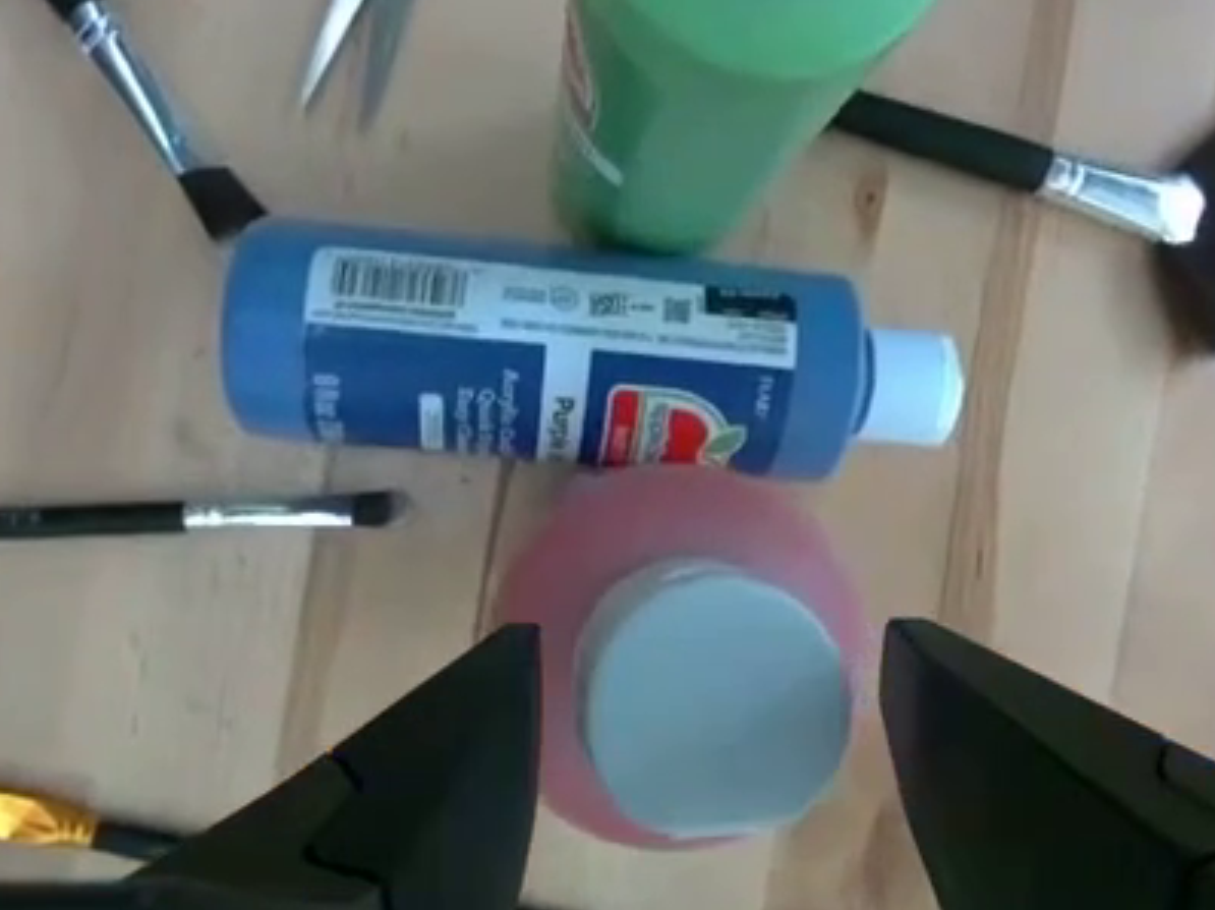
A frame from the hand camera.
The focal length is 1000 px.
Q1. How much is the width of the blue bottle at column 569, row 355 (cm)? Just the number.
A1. 4.4

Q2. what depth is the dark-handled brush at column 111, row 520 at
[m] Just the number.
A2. 0.241

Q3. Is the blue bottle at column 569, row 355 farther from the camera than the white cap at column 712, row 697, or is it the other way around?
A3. blue bottle

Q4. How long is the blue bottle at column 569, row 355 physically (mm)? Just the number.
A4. 163

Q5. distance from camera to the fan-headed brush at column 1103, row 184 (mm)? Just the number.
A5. 262

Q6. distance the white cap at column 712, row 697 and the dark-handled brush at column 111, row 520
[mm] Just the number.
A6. 197

